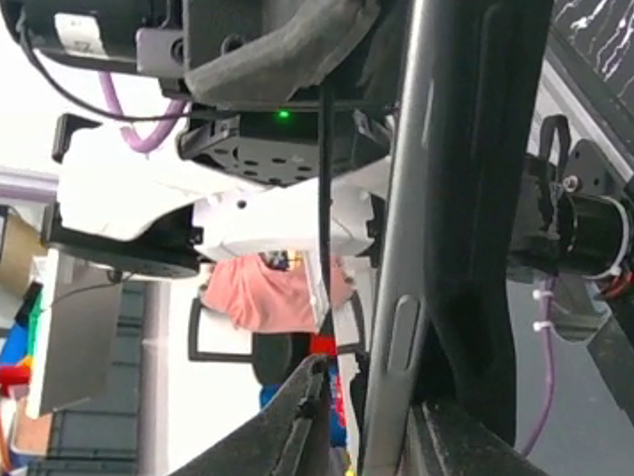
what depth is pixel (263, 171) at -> Approx. 31.6 cm.
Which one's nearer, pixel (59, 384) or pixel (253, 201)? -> Pixel (253, 201).
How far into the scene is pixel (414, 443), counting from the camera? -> Approx. 10.0 cm.
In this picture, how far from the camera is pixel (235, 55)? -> Approx. 12.4 cm.
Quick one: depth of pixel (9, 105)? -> Approx. 73.1 cm.
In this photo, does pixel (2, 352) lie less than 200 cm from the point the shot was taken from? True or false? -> False.
